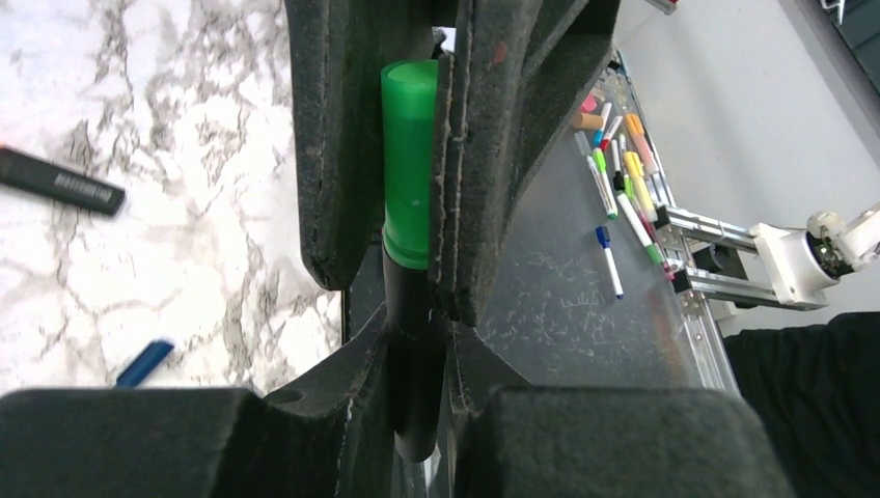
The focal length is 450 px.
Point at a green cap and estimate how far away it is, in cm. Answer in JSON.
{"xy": [411, 75], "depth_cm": 7.3}
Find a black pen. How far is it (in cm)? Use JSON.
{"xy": [28, 173], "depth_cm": 30.4}
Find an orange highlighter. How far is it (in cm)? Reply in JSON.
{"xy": [633, 123], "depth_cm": 79.5}
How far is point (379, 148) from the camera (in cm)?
8.1
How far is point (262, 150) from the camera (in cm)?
41.9
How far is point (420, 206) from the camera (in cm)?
8.3
